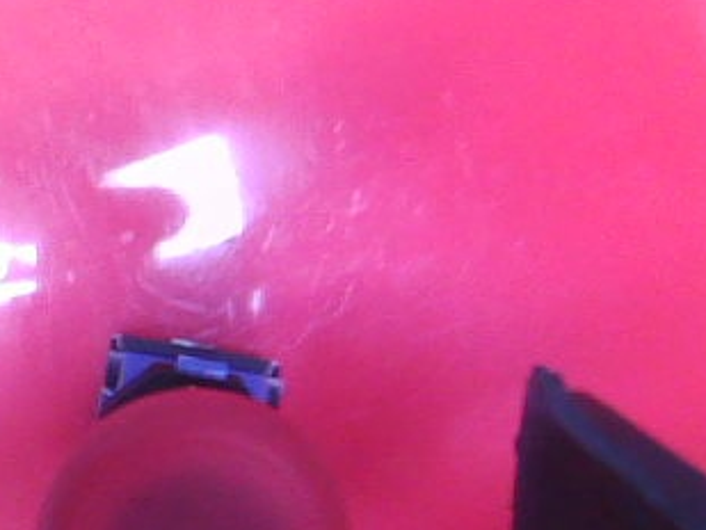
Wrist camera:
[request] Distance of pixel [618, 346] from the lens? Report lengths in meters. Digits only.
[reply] 0.219
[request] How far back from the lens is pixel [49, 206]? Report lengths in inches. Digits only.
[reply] 7.8
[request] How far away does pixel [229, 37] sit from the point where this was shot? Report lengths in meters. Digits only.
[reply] 0.203
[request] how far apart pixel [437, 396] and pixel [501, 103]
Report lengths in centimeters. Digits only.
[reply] 5.6
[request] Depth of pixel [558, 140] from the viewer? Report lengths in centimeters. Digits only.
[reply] 21.5
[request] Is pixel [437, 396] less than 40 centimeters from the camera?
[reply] Yes.
